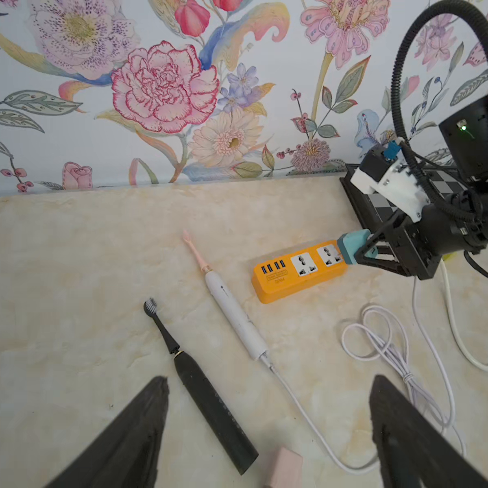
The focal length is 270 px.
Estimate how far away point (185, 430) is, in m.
0.299
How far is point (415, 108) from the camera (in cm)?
59.3
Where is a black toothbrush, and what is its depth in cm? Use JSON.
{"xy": [210, 405], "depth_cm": 29.9}
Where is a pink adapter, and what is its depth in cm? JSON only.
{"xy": [285, 466], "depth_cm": 26.4}
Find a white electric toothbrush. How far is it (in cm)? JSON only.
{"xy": [234, 314], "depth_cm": 37.0}
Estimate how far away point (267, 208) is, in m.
0.517
